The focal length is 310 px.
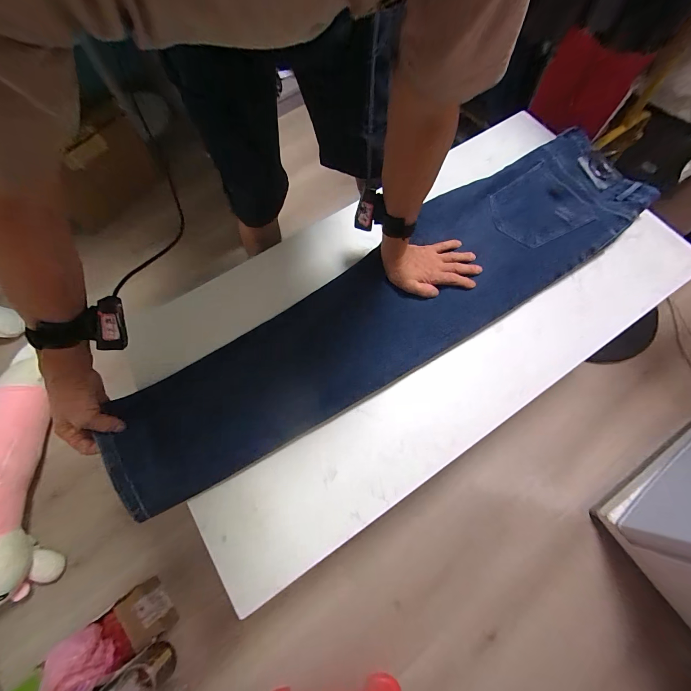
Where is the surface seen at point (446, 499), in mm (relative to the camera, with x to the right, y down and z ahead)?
(286, 435, 886)

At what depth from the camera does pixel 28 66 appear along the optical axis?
201 millimetres

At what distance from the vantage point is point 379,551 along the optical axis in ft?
2.975

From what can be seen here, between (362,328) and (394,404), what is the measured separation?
0.142m

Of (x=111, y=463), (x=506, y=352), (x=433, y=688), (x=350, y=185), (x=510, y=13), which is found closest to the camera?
(x=510, y=13)

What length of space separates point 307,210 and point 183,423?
1.017m

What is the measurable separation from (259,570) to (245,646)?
0.577 m

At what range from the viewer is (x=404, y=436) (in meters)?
0.499

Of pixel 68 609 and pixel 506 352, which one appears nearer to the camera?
pixel 506 352

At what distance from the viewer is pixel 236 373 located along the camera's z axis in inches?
21.55

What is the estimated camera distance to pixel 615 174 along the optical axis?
0.618 metres

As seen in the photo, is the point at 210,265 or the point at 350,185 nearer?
the point at 210,265

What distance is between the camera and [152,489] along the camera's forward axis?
1.530ft

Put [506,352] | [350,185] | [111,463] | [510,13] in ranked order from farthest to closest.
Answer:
[350,185] → [506,352] → [111,463] → [510,13]

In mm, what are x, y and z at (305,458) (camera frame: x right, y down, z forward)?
(-64, 179, 498)

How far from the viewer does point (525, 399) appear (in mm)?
519

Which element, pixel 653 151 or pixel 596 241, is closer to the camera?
pixel 596 241

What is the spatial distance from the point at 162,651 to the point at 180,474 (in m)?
0.633

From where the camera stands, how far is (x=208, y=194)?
102.9 centimetres

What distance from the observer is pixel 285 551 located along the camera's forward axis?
44.9 centimetres

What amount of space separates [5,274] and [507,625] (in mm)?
1146

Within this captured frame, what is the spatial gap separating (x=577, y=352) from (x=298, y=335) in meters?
0.486

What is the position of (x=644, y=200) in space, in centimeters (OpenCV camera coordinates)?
(55.4, -26.9, 58.3)
